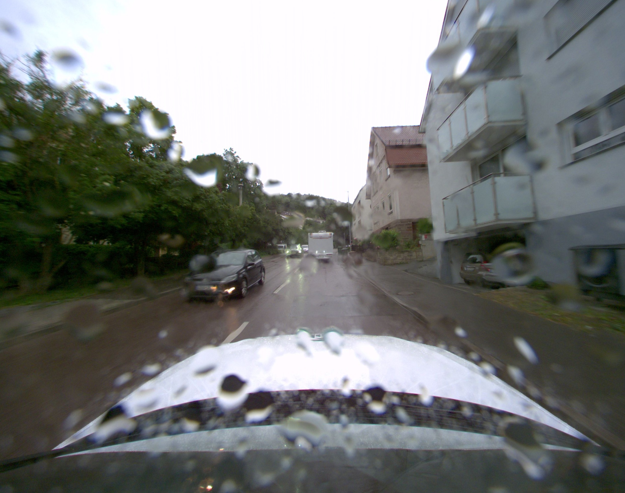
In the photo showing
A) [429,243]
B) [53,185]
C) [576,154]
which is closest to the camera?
[576,154]

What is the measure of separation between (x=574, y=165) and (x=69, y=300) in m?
13.3

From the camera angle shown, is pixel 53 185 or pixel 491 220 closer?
pixel 491 220

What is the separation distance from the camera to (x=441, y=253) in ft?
38.6

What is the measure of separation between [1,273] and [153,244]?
12.0 meters

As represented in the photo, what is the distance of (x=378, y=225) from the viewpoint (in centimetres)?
2427

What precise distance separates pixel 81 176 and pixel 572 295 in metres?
14.3

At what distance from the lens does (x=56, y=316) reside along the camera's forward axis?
5.48 metres

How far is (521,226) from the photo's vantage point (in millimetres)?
6887

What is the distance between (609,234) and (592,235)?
1.09 ft

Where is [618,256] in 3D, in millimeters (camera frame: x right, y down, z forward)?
(5213, 177, 4020)

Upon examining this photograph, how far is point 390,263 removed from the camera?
15.0 metres

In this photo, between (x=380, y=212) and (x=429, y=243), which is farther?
(x=380, y=212)

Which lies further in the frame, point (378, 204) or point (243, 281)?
point (378, 204)

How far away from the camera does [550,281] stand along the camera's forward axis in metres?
6.08

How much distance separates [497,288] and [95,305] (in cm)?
1057

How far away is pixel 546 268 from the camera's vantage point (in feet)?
20.5

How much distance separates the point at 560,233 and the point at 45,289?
1542 cm

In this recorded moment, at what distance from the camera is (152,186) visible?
9305 mm

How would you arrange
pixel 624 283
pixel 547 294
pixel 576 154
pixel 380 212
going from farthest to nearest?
pixel 380 212 > pixel 576 154 > pixel 547 294 > pixel 624 283

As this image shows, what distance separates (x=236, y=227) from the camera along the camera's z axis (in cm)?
1986

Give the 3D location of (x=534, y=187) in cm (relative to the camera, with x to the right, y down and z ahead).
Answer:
(601, -159, 641)

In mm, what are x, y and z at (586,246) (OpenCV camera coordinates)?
(5202, -5, 4485)
